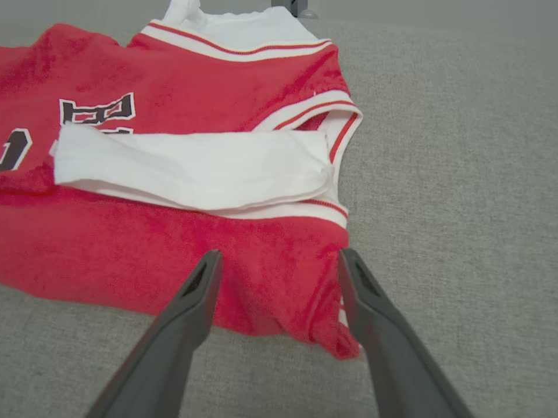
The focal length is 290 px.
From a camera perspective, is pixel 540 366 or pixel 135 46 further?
pixel 135 46

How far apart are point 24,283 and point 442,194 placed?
0.695ft

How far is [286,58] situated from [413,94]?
0.087m

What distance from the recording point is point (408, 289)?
132 mm

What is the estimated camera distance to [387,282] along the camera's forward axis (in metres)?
0.133

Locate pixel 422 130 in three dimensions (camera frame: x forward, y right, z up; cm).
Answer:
(17.3, 8.7, 4.8)

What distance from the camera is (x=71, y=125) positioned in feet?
0.465

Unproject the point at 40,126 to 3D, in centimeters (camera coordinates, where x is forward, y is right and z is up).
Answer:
(16.6, -14.5, 5.0)

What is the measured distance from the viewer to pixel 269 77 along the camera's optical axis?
18.0cm

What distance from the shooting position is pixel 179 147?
5.75 inches

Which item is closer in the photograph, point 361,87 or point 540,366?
point 540,366

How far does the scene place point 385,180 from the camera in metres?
0.157

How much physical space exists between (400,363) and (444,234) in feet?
0.328

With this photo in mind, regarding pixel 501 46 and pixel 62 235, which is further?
pixel 501 46

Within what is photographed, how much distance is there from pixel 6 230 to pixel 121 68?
120mm

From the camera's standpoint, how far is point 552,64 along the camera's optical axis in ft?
0.669

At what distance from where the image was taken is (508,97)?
18.6 cm

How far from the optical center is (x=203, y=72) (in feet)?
0.603

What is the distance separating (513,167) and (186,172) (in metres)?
0.182

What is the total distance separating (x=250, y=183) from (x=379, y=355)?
0.296 ft

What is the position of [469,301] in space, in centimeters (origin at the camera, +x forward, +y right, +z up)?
(13.0, 8.7, -4.2)
